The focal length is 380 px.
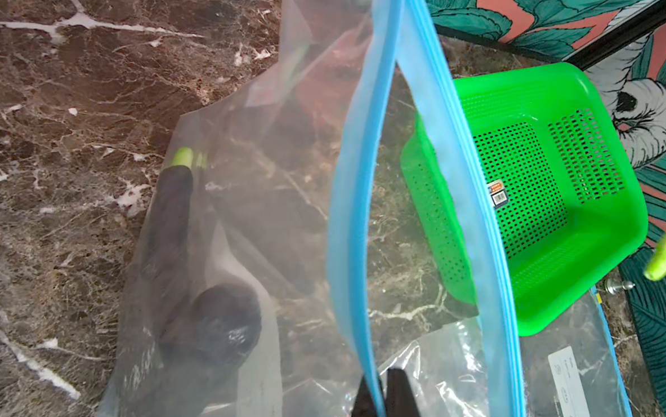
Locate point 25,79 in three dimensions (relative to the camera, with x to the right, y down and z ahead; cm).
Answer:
(-25.0, -10.2, 34.4)

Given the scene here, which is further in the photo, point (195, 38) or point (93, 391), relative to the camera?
point (195, 38)

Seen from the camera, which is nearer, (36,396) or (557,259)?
(36,396)

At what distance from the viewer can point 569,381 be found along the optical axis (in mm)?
449

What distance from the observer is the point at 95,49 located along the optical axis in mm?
368

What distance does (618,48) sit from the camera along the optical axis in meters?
0.653

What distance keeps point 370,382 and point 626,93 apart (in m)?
0.835

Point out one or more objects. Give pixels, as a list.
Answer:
- clear blue-zippered bag (309, 138)

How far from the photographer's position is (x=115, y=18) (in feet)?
1.246

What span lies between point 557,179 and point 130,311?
600 millimetres

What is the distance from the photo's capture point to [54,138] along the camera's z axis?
0.343 meters

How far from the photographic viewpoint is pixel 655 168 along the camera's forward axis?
24.07 inches

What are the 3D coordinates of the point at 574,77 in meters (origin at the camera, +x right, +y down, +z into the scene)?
(0.369, -0.187, 0.518)

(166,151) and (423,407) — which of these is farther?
(423,407)

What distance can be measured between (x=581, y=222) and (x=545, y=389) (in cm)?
26.1

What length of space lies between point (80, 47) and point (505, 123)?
535mm

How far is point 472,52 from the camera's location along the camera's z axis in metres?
0.587

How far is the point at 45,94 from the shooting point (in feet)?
1.138
